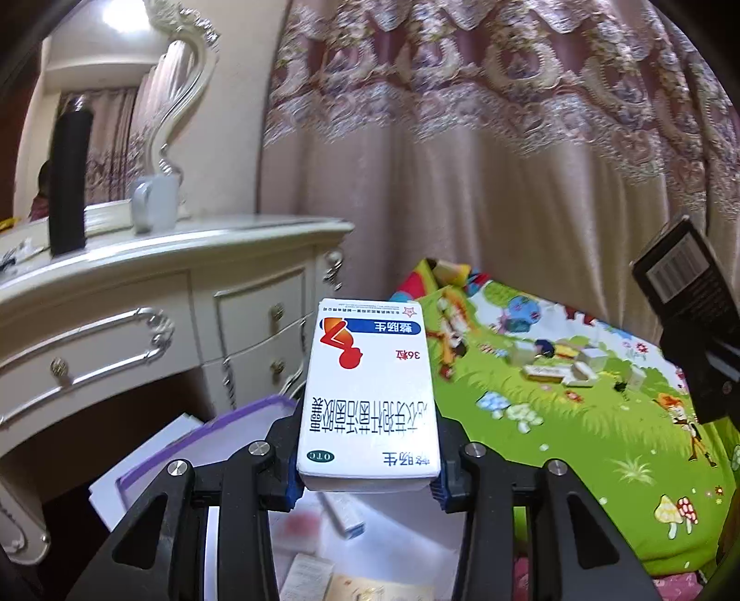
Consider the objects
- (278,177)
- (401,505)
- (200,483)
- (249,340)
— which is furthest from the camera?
(278,177)

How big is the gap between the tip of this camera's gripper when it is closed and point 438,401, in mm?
249

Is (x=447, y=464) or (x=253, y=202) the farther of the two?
(x=253, y=202)

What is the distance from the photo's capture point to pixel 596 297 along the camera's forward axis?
1.876 feet

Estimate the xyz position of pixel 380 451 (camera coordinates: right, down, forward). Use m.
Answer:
(0.004, 0.038, 0.075)

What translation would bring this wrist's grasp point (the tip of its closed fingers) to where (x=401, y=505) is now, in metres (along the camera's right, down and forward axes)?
(0.041, 0.176, 0.140)

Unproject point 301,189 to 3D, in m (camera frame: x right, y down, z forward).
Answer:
(-0.185, -0.378, 0.753)

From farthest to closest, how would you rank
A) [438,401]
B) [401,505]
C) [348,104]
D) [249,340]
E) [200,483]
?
[348,104]
[249,340]
[438,401]
[401,505]
[200,483]

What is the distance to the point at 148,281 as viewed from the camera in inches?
11.27

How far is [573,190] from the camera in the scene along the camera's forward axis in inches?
19.53

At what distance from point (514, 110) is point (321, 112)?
504 millimetres

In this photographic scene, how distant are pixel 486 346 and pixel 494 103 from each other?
62.2cm

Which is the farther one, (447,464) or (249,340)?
(249,340)

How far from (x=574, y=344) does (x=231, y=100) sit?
121.2cm

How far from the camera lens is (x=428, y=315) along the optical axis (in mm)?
475

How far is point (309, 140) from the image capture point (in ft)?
2.235

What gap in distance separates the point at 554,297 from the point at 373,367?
763mm

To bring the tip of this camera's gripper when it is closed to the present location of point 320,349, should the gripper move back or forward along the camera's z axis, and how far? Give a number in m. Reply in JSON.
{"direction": "back", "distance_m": 0.034}

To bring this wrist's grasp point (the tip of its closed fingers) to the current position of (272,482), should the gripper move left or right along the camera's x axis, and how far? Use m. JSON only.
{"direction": "left", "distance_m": 0.026}

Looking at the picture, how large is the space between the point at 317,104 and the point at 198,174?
395 mm

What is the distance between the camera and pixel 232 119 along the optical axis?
0.661m

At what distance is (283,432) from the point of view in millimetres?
86

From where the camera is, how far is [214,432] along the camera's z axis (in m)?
0.275

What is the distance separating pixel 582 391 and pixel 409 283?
377 millimetres

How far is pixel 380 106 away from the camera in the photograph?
636mm

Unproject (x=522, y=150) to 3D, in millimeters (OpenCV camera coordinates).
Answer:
(380, -406, 522)

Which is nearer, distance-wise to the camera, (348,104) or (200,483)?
(200,483)
